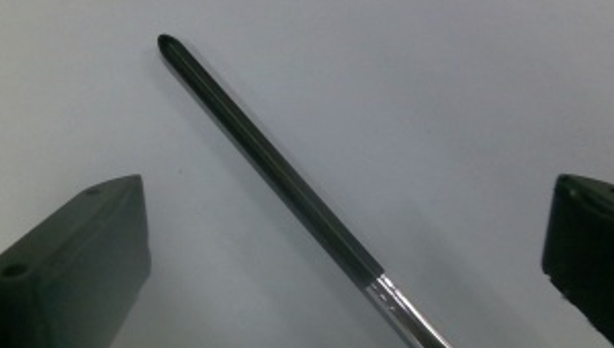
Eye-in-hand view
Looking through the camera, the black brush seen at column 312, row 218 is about 5.1 inches away.
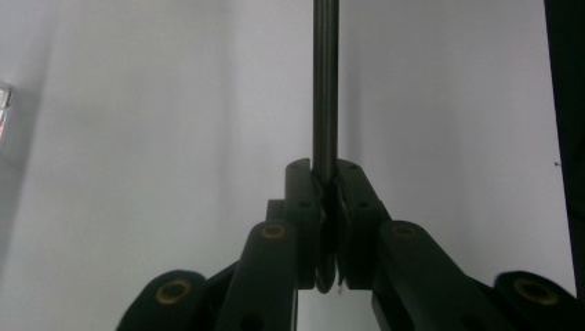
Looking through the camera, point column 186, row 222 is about 6.1 inches away.
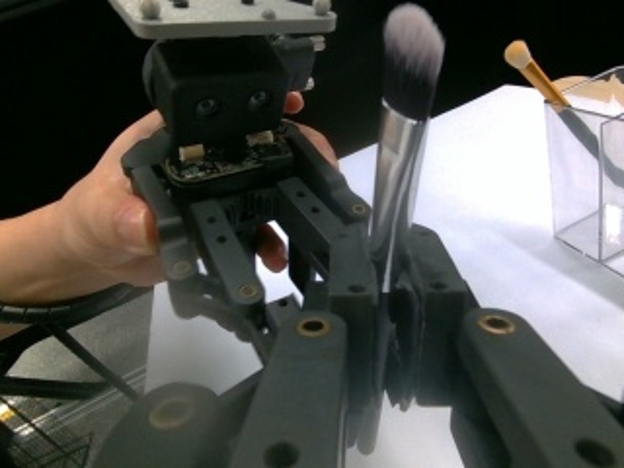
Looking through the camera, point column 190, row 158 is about 6.6 inches away.
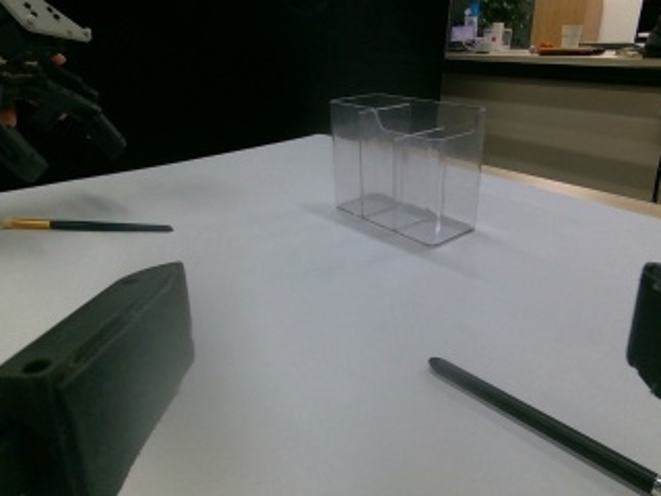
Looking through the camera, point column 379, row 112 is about 14.8 inches away.
